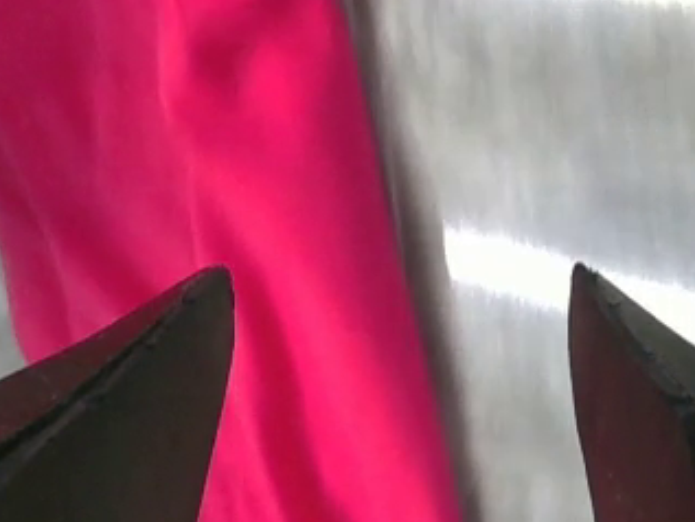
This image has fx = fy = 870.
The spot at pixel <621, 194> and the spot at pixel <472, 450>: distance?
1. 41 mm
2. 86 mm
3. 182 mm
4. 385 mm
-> 2
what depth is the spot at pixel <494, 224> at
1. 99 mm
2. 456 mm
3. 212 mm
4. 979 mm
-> 3
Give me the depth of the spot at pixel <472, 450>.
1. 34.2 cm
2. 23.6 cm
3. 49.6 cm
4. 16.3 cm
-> 2
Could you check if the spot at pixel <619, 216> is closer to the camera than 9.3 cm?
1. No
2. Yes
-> 1
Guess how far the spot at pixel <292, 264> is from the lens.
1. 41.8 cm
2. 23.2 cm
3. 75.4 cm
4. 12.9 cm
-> 2
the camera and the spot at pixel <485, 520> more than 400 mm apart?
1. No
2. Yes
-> 1
